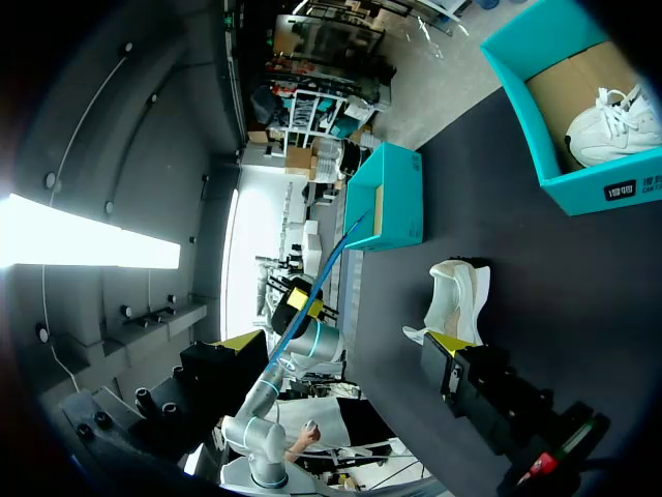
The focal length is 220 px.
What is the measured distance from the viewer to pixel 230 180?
4453 millimetres

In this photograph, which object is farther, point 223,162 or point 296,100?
point 223,162

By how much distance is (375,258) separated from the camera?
910mm

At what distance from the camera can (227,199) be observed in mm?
4435

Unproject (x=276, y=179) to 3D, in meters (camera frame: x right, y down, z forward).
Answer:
(-1.602, -1.755, 4.679)

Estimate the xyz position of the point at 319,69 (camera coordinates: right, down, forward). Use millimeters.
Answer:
(-401, -2809, 2396)

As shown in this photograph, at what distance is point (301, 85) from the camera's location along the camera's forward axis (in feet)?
8.042

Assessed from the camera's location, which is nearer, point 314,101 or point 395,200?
point 395,200

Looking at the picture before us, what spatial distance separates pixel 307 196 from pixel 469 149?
14.724ft

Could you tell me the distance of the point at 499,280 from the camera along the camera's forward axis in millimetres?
340

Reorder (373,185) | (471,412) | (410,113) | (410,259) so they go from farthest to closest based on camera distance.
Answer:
(410,113) > (373,185) > (410,259) > (471,412)

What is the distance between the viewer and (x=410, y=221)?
59.3cm

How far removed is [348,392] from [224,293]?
11.674 ft

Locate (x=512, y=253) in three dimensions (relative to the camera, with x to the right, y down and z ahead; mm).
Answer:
(307, -4, 314)

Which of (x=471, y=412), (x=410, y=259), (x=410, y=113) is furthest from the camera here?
(x=410, y=113)

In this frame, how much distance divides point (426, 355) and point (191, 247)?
17.331 ft

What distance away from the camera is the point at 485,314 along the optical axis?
0.360m

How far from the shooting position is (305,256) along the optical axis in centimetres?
228.9

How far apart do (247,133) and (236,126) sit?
0.430 metres

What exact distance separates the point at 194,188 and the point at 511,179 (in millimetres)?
5138

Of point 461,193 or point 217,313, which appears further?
point 217,313

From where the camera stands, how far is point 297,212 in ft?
15.495

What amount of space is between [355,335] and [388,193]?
753mm
